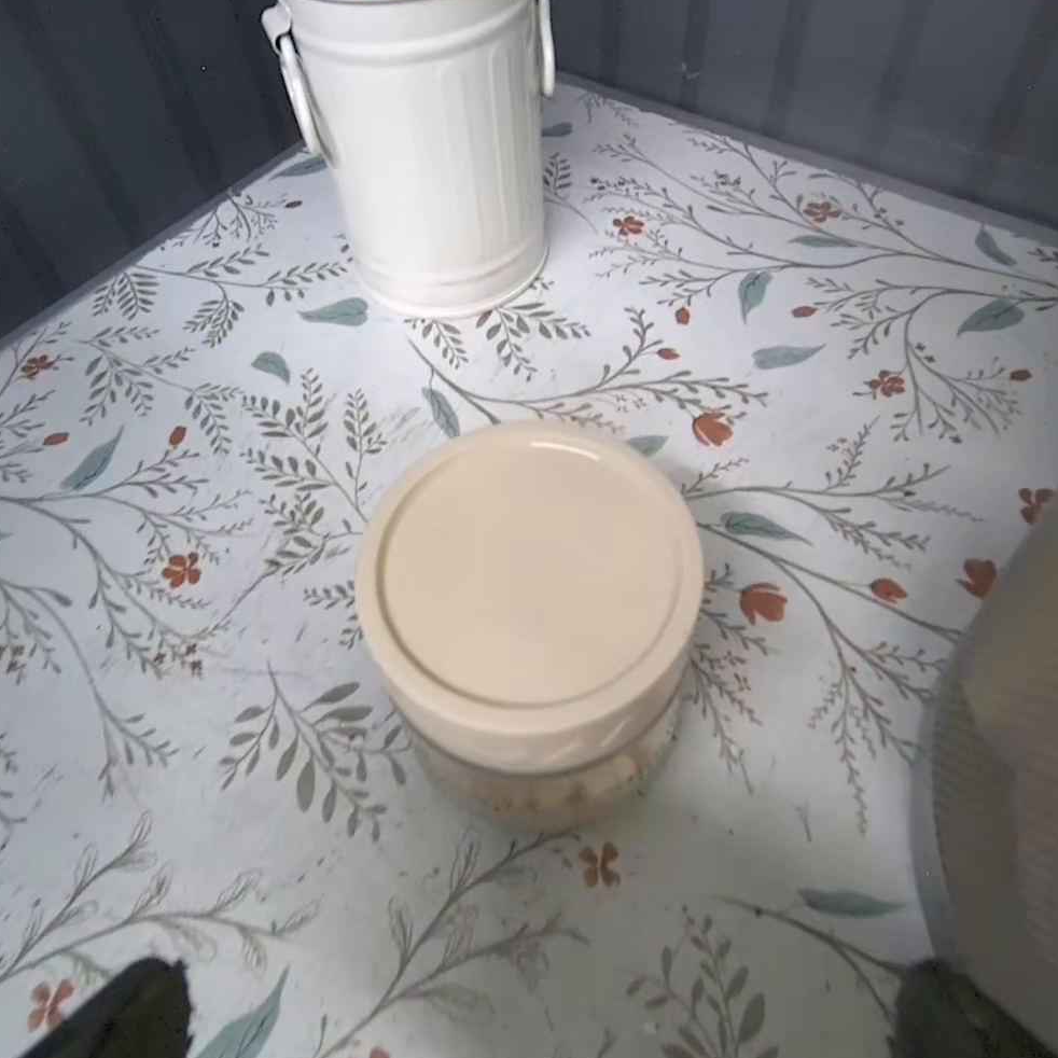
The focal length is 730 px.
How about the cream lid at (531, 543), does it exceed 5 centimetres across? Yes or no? yes
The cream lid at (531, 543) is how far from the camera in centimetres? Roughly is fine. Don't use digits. sixteen centimetres
